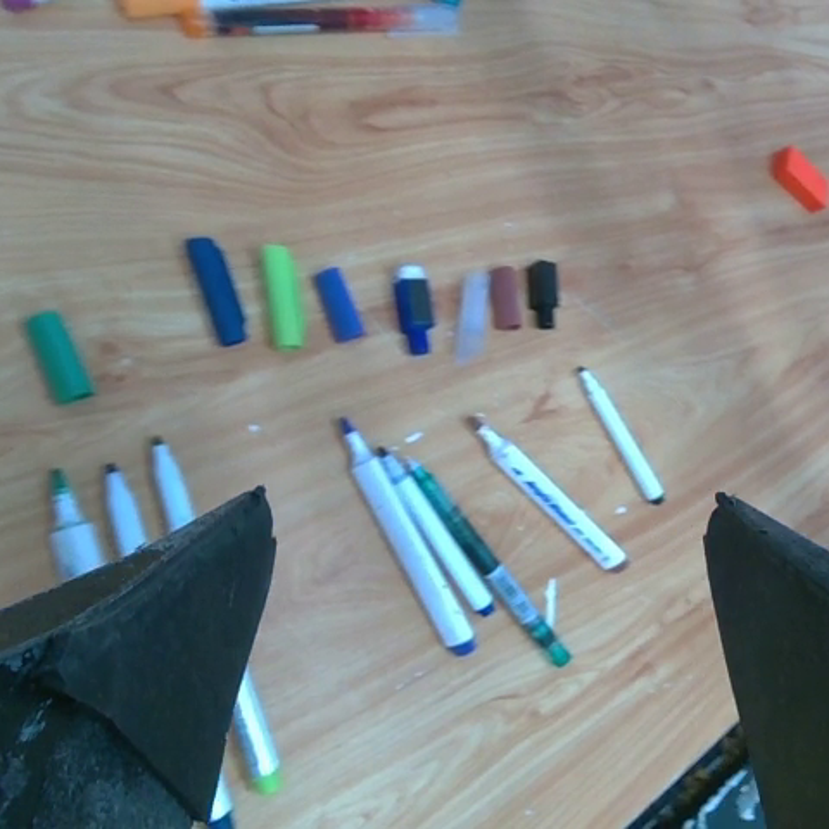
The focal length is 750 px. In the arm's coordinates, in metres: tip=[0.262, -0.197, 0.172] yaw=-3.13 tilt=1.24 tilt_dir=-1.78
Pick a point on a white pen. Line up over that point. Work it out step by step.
White pen: pixel (512, 461)
Spot straight below the gripper: (254, 566)
Error right in the picture ≈ 0.113 m
Error up in the picture ≈ 0.054 m
Picture right, in the arm's axes = (cos(yaw), sin(yaw)) = (cos(-3.13), sin(-3.13)) = (-1.000, -0.012)
Picture up, in the arm's axes = (-sin(yaw), cos(yaw)) = (0.012, -1.000)
Move = error right * picture right + error up * picture up = 0.113 * (-1.000, -0.012) + 0.054 * (0.012, -1.000) = (-0.112, -0.055) m
Target = tip + move = (0.262, -0.197) + (-0.112, -0.055) = (0.150, -0.252) m
Length of the move = sqrt((-0.112)^2 + (-0.055)^2) = 0.125 m
Lined up before the move (within 0.02 m)? 0.125 >= 0.02, so no
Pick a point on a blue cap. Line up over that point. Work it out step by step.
Blue cap: pixel (344, 320)
Spot straight below the gripper: (254, 566)
Error right in the picture ≈ 0.024 m
Error up in the picture ≈ 0.102 m
Picture right, in the arm's axes = (cos(yaw), sin(yaw)) = (cos(-3.13), sin(-3.13)) = (-1.000, -0.012)
Picture up, in the arm's axes = (-sin(yaw), cos(yaw)) = (0.012, -1.000)
Move = error right * picture right + error up * picture up = 0.024 * (-1.000, -0.012) + 0.102 * (0.012, -1.000) = (-0.023, -0.102) m
Target = tip + move = (0.262, -0.197) + (-0.023, -0.102) = (0.239, -0.299) m
Length of the move = sqrt((-0.023)^2 + (-0.102)^2) = 0.105 m
Lined up before the move (within 0.02 m)? 0.105 >= 0.02, so no
